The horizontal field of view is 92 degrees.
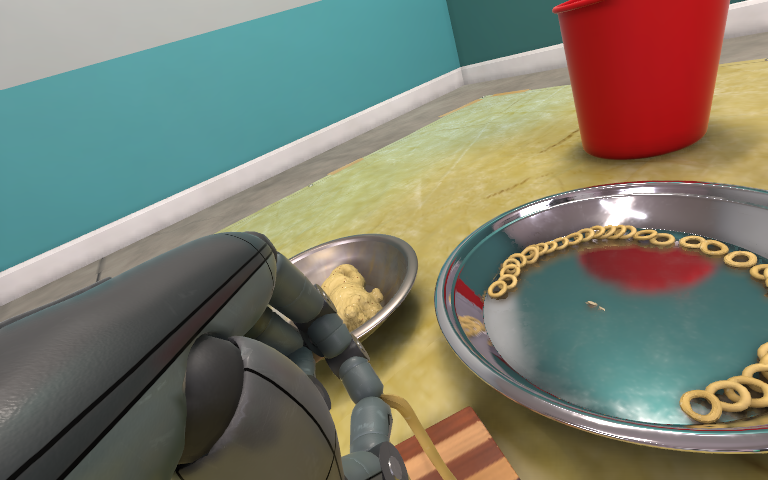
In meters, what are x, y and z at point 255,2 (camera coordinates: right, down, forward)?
(-0.524, -0.968, 1.512)

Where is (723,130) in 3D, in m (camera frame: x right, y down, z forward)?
(0.630, -0.203, 0.688)

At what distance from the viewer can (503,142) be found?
1039mm

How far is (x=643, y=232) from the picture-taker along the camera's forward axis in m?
0.498

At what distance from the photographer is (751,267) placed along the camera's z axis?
15.70 inches

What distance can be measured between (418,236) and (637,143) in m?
0.432

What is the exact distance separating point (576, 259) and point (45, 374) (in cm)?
54.5

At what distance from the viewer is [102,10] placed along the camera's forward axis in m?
1.263

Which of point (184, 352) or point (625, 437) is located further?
point (625, 437)

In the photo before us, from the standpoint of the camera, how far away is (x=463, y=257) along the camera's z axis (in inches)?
20.48

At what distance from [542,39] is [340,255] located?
1.639m

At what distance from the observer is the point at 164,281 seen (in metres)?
0.086

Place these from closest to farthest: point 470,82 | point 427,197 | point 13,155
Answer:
1. point 427,197
2. point 13,155
3. point 470,82

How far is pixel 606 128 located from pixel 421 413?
0.627m

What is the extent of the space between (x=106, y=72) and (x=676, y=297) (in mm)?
1701

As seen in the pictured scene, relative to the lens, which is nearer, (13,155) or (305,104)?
(13,155)

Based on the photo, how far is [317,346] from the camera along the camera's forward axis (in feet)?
0.601

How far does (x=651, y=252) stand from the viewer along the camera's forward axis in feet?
1.534

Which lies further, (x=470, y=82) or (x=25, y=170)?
(x=470, y=82)

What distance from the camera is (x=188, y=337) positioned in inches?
3.08

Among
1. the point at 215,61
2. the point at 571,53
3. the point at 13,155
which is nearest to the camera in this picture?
the point at 571,53

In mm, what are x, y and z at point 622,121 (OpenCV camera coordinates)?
(430, -213, 669)

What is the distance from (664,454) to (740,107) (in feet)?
2.670
